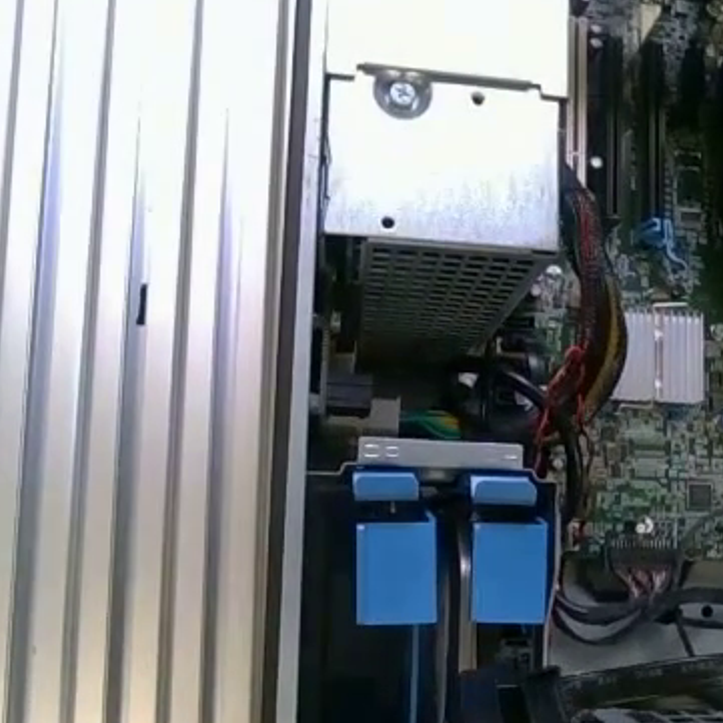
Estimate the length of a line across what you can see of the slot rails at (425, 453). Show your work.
Actual size: about 4.3 cm
Edges: (358, 450), (522, 459)
Size in the image = sqrt((522 - 358)^2 + (459 - 450)^2) = 164 px
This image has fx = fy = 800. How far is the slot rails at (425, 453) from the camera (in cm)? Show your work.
Depth = focal length * actual size / size in the image = 800 * 4.3 / 164 = 21.0 cm
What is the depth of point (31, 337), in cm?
34.7
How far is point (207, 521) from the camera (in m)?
0.354
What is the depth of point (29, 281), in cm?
34.9
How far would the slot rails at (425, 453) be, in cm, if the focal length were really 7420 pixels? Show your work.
Depth = focal length * actual size / size in the image = 7420 * 4.3 / 164 = 194.5 cm
